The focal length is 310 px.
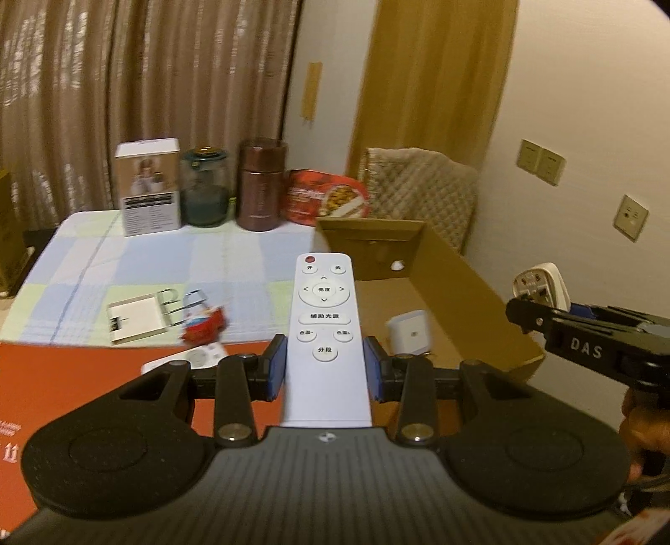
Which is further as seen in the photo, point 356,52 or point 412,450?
point 356,52

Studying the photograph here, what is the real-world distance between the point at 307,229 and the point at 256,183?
16.7cm

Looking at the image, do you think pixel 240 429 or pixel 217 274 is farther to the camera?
pixel 217 274

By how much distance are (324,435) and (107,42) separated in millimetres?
1659

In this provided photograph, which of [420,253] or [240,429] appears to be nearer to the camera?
[240,429]

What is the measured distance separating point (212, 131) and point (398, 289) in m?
1.238

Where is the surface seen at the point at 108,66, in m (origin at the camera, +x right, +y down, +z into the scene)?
(-0.997, -0.914, 0.945)

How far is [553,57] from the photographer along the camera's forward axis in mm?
580

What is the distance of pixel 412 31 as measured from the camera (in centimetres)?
62.5

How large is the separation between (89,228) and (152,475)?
0.763m

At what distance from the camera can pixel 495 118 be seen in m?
0.855

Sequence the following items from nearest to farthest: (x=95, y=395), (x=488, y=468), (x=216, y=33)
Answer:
1. (x=488, y=468)
2. (x=95, y=395)
3. (x=216, y=33)

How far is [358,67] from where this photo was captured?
70.2cm

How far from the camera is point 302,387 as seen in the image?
0.378 feet

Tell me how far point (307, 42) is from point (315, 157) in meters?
0.546

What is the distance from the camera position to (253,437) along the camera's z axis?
0.060m

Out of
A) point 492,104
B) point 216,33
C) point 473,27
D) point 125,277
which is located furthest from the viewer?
point 216,33

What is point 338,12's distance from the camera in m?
0.770

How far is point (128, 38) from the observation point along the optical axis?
34.98 inches

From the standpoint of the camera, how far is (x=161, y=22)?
948mm

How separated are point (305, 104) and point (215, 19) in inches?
27.16

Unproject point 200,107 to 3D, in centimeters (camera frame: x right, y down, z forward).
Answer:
(-59.4, -75.2, 125.3)

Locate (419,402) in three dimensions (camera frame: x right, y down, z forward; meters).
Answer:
(0.024, 0.035, 0.073)
